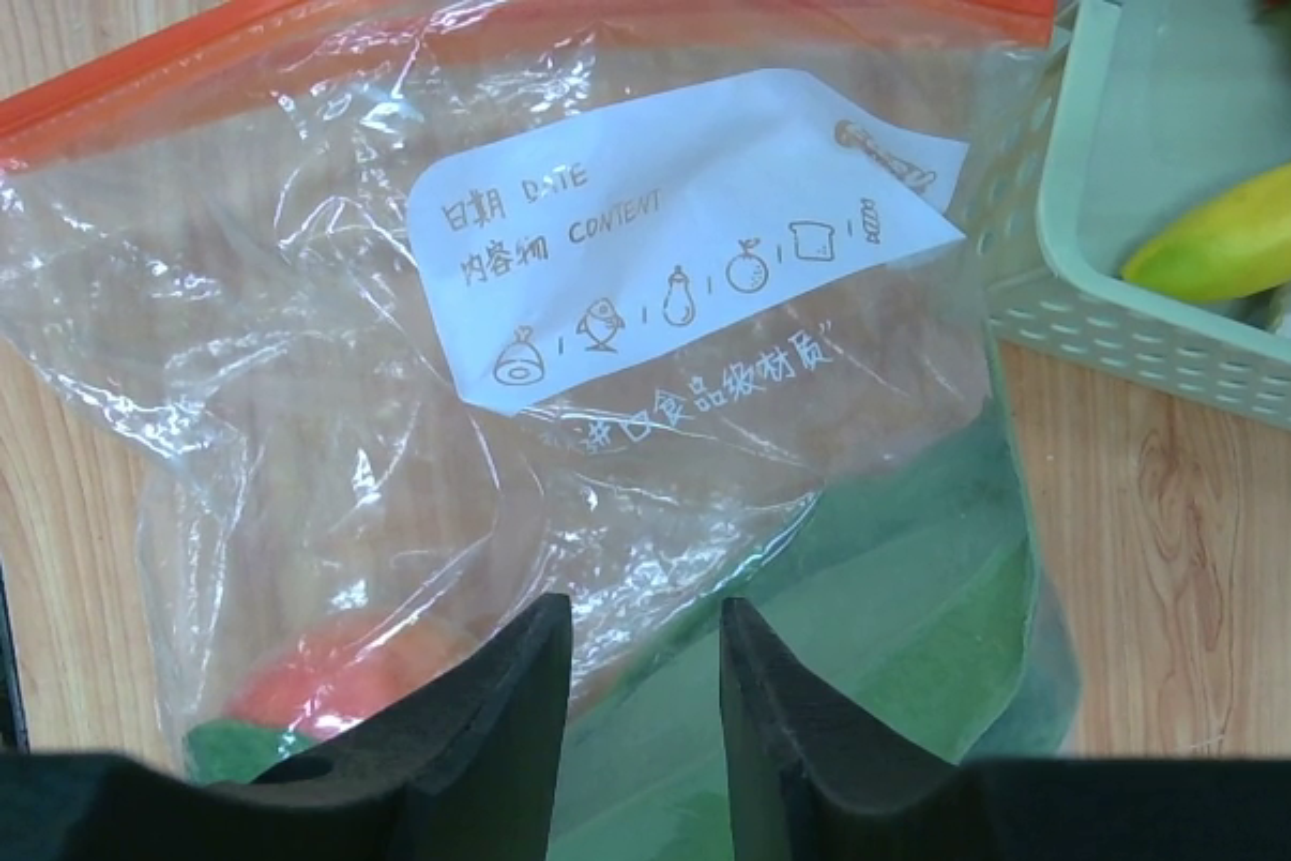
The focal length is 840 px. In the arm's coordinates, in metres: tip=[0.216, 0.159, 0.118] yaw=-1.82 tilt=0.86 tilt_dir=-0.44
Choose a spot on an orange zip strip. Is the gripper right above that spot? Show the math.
Orange zip strip: at (93, 108)
Where the gripper would land: (613, 592)
Gap right in the image ~ -0.106 m
Gap up in the image ~ 0.100 m
Image right, in the arm's axes = (cos(yaw), sin(yaw)) = (cos(-1.82), sin(-1.82)) = (-0.247, -0.969)
Image up, in the arm's axes = (-sin(yaw), cos(yaw)) = (0.969, -0.247)
Move = gap right * image right + gap up * image up = -0.106 * (-0.247, -0.969) + 0.100 * (0.969, -0.247) = (0.123, 0.078) m
Goal = tip + move = (0.216, 0.159) + (0.123, 0.078) = (0.339, 0.237) m
Distance to move = sqrt(0.123**2 + 0.078**2) = 0.146 m
Lined up (within 0.02 m)? 0.146 >= 0.02, so no
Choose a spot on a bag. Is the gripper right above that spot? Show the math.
Bag: at (474, 309)
Where the gripper would land: (613, 592)
Gap right in the image ~ -0.030 m
Gap up in the image ~ 0.058 m
Image right, in the arm's axes = (cos(yaw), sin(yaw)) = (cos(-1.82), sin(-1.82)) = (-0.247, -0.969)
Image up, in the arm's axes = (-sin(yaw), cos(yaw)) = (0.969, -0.247)
Move = gap right * image right + gap up * image up = -0.030 * (-0.247, -0.969) + 0.058 * (0.969, -0.247) = (0.064, 0.015) m
Goal = tip + move = (0.216, 0.159) + (0.064, 0.015) = (0.280, 0.174) m
Distance to move = sqrt(0.064**2 + 0.015**2) = 0.066 m
Lined up (within 0.02 m)? 0.066 >= 0.02, so no
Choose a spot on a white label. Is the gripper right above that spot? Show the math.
White label: at (587, 245)
Where the gripper would land: (613, 592)
Gap right in the image ~ -0.008 m
Gap up in the image ~ 0.072 m
Image right, in the arm's axes = (cos(yaw), sin(yaw)) = (cos(-1.82), sin(-1.82)) = (-0.247, -0.969)
Image up, in the arm's axes = (-sin(yaw), cos(yaw)) = (0.969, -0.247)
Move = gap right * image right + gap up * image up = -0.008 * (-0.247, -0.969) + 0.072 * (0.969, -0.247) = (0.072, -0.010) m
Goal = tip + move = (0.216, 0.159) + (0.072, -0.010) = (0.288, 0.149) m
Distance to move = sqrt(0.072**2 + (-0.010)**2) = 0.073 m
Lined up (within 0.02 m)? 0.073 >= 0.02, so no
